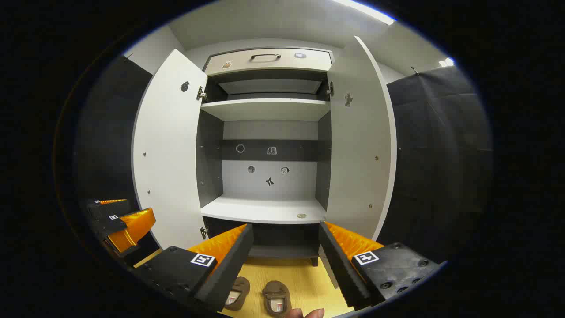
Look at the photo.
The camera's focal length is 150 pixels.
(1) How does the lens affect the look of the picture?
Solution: The wide fisheye lens bends straight edges and leaves the corners black.
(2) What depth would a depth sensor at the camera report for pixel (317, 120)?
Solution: Approx. 665 mm.
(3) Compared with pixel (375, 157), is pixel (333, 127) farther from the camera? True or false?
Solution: True.
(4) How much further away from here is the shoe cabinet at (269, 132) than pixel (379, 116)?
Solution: Approx. 511 mm.
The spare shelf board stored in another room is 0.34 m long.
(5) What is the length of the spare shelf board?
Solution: The spare shelf board is 0.34 m long.
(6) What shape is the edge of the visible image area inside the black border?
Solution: Roughly circular
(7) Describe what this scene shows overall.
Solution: A white cabinet stands with both of its doors wide open, showing mostly empty shelves and a drawer at the top. Black and orange gripper jaws reach in from the bottom of the view, and a pair of brown shoes or slippers sits on the floor in front. Dark coverings hang on either side of the cabinet.
